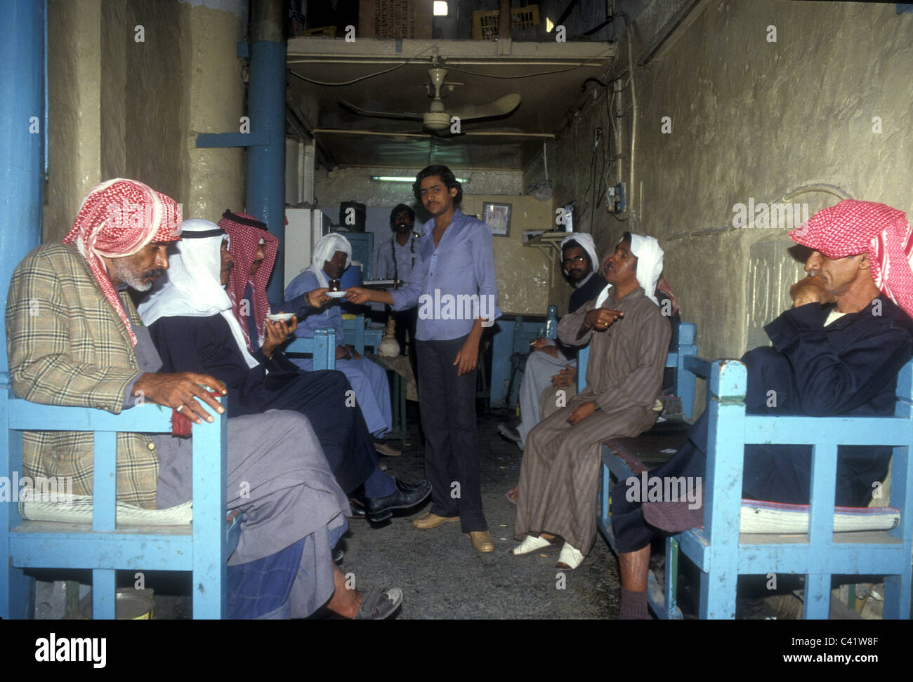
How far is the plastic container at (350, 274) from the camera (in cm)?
630.1
